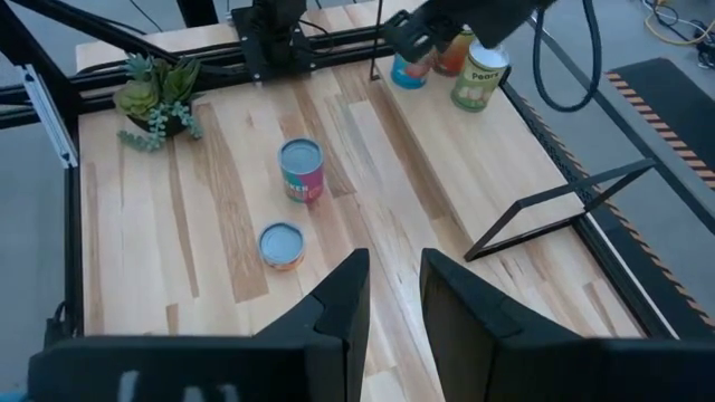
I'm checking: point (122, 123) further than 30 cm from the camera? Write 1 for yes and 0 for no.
1
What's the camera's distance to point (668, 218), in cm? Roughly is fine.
Maybe 167 cm.
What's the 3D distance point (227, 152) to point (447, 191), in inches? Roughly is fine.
Somewhere around 15 in.
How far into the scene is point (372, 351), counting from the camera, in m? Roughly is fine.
0.48 m.
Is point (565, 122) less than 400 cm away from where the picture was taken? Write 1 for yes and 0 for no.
1
